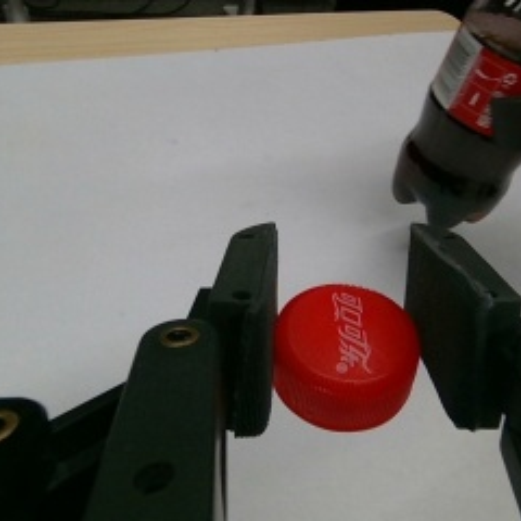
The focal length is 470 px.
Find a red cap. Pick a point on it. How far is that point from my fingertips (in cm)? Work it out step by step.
Where the fingertips would meet: at (350, 292), depth ≈ 11.4 cm
Red cap: at (346, 341), depth ≈ 9.3 cm
Forward = object depth - fingertip depth = 9.3 - 11.4 = -2.1 cm
Right of the fingertips ≈ -0.3 cm
Down from the fingertips ≈ 0.9 cm
Distance = sqrt(forward^2 + right^2 + down^2) = sqrt((-2.1)^2 + (-0.3)^2 + 0.9^2) = 2.3 cm
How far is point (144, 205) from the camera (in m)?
0.276
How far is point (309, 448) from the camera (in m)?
0.211
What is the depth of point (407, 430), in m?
0.226
